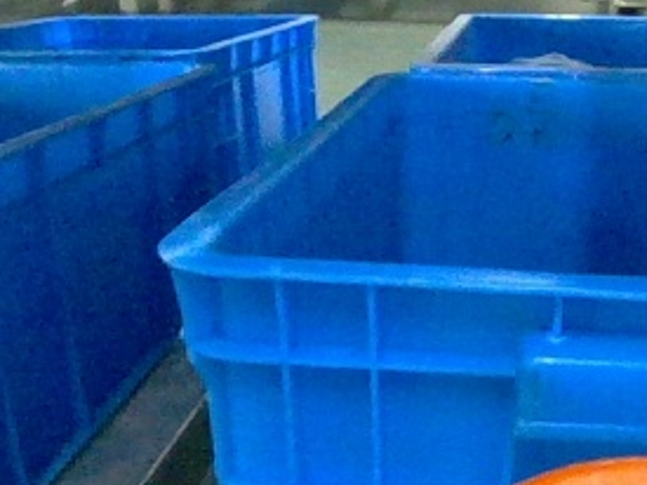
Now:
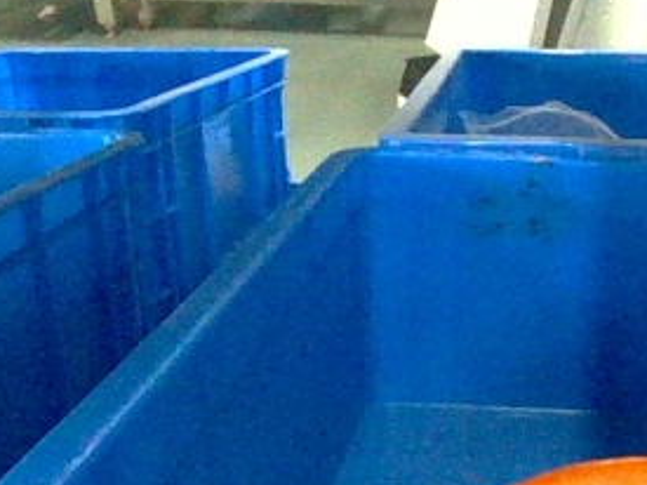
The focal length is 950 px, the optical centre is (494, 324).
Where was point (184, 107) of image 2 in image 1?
[240, 53]
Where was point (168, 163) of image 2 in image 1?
[229, 99]
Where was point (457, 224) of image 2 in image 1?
[474, 133]
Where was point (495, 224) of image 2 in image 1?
[505, 133]
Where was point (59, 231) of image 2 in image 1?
[162, 131]
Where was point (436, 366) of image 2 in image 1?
[457, 253]
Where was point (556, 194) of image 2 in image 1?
[554, 107]
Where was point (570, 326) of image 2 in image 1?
[566, 218]
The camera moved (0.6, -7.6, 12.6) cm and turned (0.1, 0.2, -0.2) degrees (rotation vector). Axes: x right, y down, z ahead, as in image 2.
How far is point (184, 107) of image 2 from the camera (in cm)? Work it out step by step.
Match in image 1: (240, 53)
Lens distortion: small
Without the rotation = (240, 53) rotated by (-0.1, -0.2, 0.2) degrees = (238, 54)
Disparity in x = 238 − 184 = 54 px
Pixels from centre = 238 − 494 = -256 px
Depth = (focal length × move right − pixels from centre × move ahead) ÷ disparity = (950 × 0.6 − (-256) × 12.6) ÷ 54 = (570 − (-3225.6)) ÷ 54 = 3795.6 ÷ 54 = 70.3 cm
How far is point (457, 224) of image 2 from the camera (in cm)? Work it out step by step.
Match in image 1: (474, 133)
Lens distortion: small
Without the rotation = (474, 133) rotated by (-0.1, -0.2, 0.2) degrees = (471, 135)
Disparity in y = 135 − 224 = -89 px
Pixels from centre = 135 − 324 = -189 px
Depth = (focal length × move down − pixels from centre × move ahead) ÷ disparity = (950 × (-7.6) − (-189) × 12.6) ÷ (-89) = (-7220 − (-2381.4)) ÷ (-89) = -4838.6 ÷ (-89) = 54.4 cm
